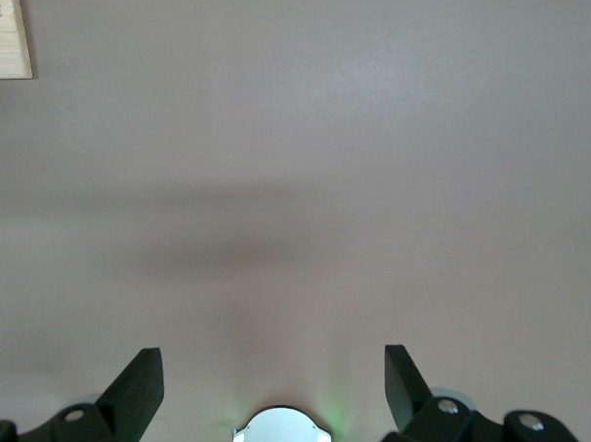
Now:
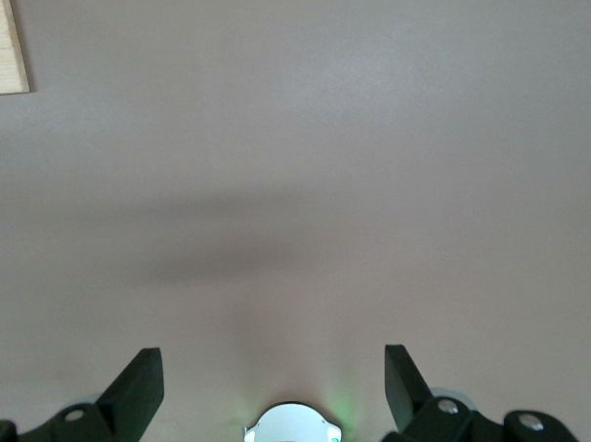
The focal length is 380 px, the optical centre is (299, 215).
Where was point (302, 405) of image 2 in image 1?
[292, 409]
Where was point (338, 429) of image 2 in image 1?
[328, 435]
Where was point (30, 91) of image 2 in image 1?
[33, 77]
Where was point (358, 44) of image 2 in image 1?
[371, 49]
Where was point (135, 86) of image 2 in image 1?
[141, 78]
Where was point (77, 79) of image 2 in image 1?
[82, 68]
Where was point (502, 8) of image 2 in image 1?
[517, 21]
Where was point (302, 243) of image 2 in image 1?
[302, 246]
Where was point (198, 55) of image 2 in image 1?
[208, 50]
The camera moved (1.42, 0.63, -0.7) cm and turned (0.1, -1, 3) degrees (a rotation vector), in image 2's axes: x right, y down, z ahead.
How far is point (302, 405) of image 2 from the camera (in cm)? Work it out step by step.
In image 1: (292, 409)
Lens distortion: small
With the camera's turn undone = (292, 409) rotated by (-0.1, 1, -3) degrees = (309, 410)
Parallax in x = 309 - 302 = 7 px, too small to triangulate
Depth ≈ 71.7 cm
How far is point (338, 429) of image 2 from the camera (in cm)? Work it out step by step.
In image 1: (328, 435)
Lens distortion: small
With the camera's turn undone = (328, 435) rotated by (-0.1, 1, -3) degrees = (346, 434)
Parallax in x = 346 - 338 = 8 px, too small to triangulate
Depth ≈ 72.3 cm
